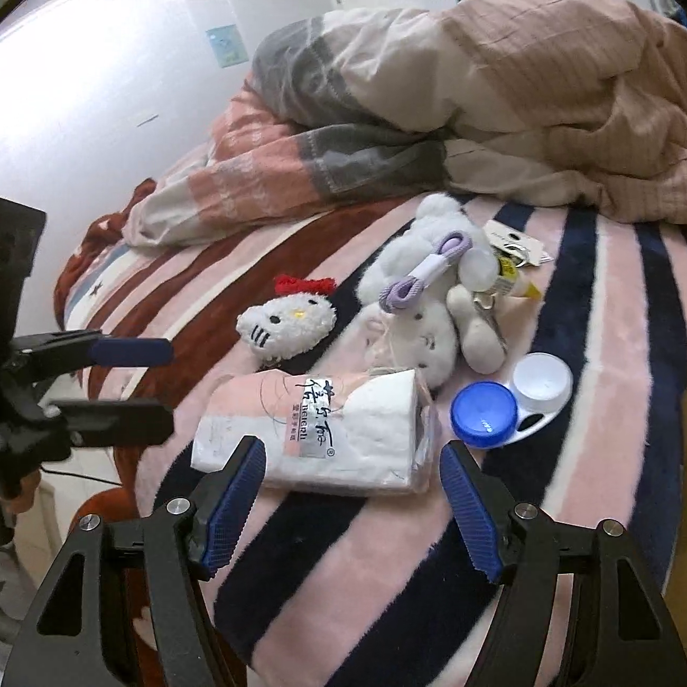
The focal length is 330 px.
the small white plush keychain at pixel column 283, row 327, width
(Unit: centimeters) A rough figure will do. about 4 cm
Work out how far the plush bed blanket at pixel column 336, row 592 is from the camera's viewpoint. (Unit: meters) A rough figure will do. about 0.10 m
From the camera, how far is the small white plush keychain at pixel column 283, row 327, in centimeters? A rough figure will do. about 17 cm
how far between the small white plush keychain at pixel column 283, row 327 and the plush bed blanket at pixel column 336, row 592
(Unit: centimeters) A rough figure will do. about 13 cm
